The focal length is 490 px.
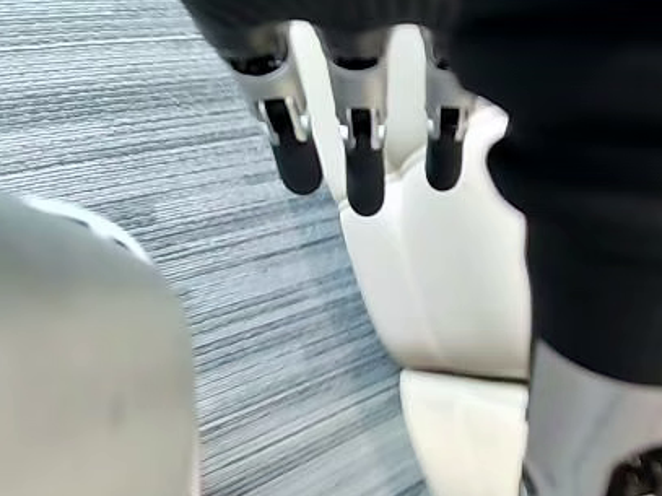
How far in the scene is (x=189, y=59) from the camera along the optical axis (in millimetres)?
646

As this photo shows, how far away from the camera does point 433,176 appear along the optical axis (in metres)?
0.172

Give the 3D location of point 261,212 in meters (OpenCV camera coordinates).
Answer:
(-0.084, -0.044, 0.646)

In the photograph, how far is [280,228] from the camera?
2.144ft

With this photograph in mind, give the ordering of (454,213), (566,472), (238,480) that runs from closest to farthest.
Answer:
(566,472) < (454,213) < (238,480)

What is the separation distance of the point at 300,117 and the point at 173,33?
22.16 inches

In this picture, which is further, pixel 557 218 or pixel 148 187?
pixel 148 187

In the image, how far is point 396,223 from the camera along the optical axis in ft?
1.573

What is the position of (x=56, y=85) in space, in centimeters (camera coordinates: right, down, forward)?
(-28.0, -16.6, 58.9)

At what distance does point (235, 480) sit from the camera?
578mm

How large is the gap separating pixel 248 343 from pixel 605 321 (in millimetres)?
584

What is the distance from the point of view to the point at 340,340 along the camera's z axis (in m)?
0.655

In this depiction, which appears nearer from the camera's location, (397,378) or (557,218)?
(557,218)

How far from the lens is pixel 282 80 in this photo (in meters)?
0.134

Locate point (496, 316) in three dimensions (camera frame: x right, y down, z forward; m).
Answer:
(0.129, 0.053, 0.367)

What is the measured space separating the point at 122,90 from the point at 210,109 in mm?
91

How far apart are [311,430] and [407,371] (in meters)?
0.144

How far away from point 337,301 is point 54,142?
1.147ft

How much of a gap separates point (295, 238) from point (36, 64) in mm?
315

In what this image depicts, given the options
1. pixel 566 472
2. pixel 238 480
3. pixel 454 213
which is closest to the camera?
pixel 566 472

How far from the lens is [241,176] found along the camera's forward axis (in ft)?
2.111

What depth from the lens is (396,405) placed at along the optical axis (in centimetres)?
66.1

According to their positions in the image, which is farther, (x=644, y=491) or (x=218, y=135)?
(x=218, y=135)
